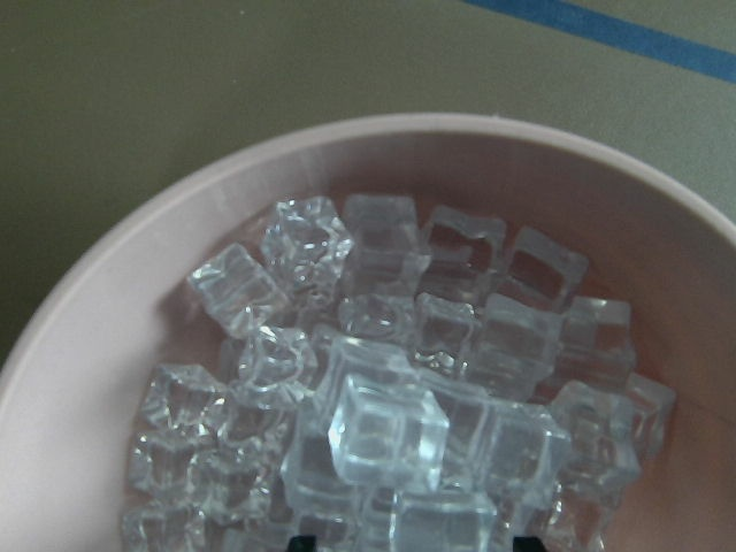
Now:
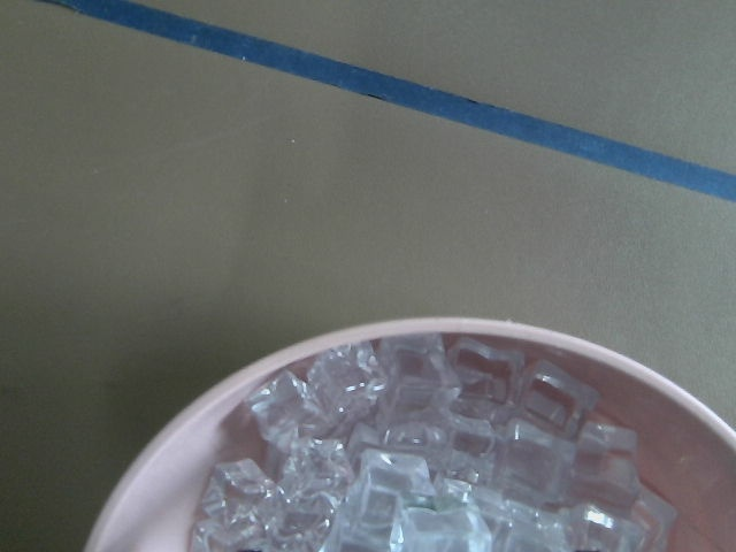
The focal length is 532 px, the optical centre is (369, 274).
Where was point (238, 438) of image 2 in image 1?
[184, 337]
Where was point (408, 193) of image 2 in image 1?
[372, 72]
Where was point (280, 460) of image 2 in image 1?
[233, 357]
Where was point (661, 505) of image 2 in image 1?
[657, 387]
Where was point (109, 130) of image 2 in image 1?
[28, 1]
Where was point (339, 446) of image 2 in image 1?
[302, 336]
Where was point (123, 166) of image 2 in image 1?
[45, 43]
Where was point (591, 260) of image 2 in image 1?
hidden
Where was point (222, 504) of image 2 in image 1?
[165, 411]
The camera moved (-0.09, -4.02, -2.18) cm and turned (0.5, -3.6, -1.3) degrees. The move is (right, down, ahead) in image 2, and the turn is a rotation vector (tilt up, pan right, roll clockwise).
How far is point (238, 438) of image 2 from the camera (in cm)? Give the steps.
In image 1: (184, 337)
Lens distortion: small
With the camera's turn undone = (184, 337) rotated by (-0.5, 3.6, 1.3) degrees = (219, 337)
Parallax in y = 337 - 438 = -101 px
Pixels from centre = 337 - 274 = 63 px
Depth = (focal length · move down - pixels from centre · move ahead) / parallax = (532 · (-4.02) - 63 · (-2.18)) / (-101) = (-2138.64 - (-137.34)) / (-101) = -2001.3 / (-101) = 19.8 cm
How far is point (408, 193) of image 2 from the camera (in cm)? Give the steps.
In image 1: (372, 72)
Lens distortion: small
With the camera's turn undone = (372, 72) rotated by (-0.5, 3.6, 1.3) degrees = (410, 77)
Parallax in y = 77 - 193 = -116 px
Pixels from centre = 77 - 274 = -197 px
Depth = (focal length · move down - pixels from centre · move ahead) / parallax = (532 · (-4.02) - (-197) · (-2.18)) / (-116) = (-2138.64 - 429.46) / (-116) = -2568.1 / (-116) = 22.1 cm
